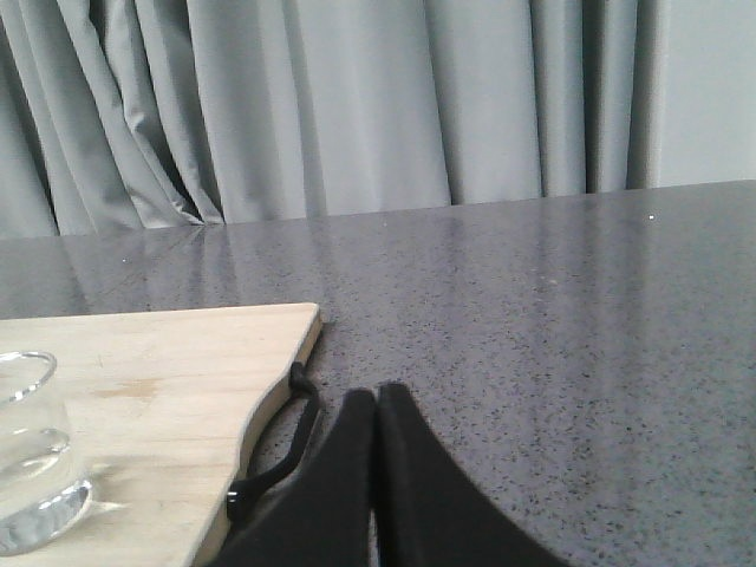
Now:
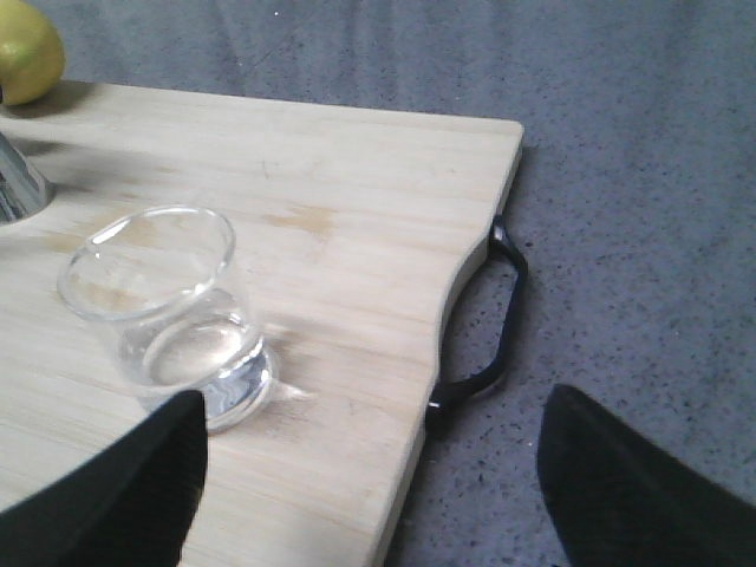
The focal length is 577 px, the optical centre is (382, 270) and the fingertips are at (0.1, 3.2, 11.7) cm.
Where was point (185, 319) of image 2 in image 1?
[14, 456]
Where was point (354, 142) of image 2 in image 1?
[182, 332]
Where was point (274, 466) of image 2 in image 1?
[89, 557]
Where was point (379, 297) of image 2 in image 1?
[193, 429]
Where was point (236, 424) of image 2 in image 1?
[57, 538]
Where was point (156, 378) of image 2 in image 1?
out of view
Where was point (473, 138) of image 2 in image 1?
[279, 317]
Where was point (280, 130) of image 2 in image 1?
[117, 333]
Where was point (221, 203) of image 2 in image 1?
[56, 390]
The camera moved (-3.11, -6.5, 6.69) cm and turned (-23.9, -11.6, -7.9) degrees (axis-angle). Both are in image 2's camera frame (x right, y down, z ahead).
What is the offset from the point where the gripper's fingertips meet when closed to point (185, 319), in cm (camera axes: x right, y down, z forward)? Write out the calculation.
Match in image 1: (14, 456)
Lens distortion: small
With the camera's turn undone = (14, 456) rotated by (23.9, 11.6, 7.9) degrees = (166, 165)
Shift in y = 165 − 319 = -154 px
Pixels from centre = 165 − 270 = -105 px
Depth = (focal length × move down − pixels from centre × move ahead) / shift = (577 × (-6.5) − (-105) × 6.69) / (-154) = (-3750.5 − (-702.45)) / (-154) = -3048.05 / (-154) = 19.8 cm
Right of the camera = (x − centre x) × depth / focal length = (185 − 382) × 19.8 / 577 = -6.8 cm
Down from the camera = (y − centre y) × depth / focal length = (319 − 270) × 19.8 / 577 = 1.7 cm
From the fingertips = (right, down, depth) − fingertips = (-6.8, 1.7, 19.8) − (0.1, 3.2, 11.7) = (-6.9, -1.5, 8.1) cm
Between the fingers? no
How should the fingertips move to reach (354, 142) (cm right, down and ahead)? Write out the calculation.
Match in image 1: (182, 332)
Lens distortion: small
With the camera's turn undone = (182, 332) rotated by (23.9, 11.6, 7.9) degrees = (311, 67)
Shift in y = 67 − 142 = -75 px
Pixels from centre = 67 − 270 = -203 px
Depth = (focal length × move down − pixels from centre × move ahead) / shift = (577 × (-6.5) − (-203) × 6.69) / (-75) = (-3750.5 − (-1358.07)) / (-75) = -2392.43 / (-75) = 31.9 cm
Right of the camera = (x − centre x) × depth / focal length = (354 − 382) × 31.9 / 577 = -1.5 cm
Down from the camera = (y − centre y) × depth / focal length = (142 − 270) × 31.9 / 577 = -7.1 cm
From the fingertips = (right, down, depth) − fingertips = (-1.5, -7.1, 31.9) − (0.1, 3.2, 11.7) = (-1.6, -10.3, 20.2) cm
Between the fingers? no
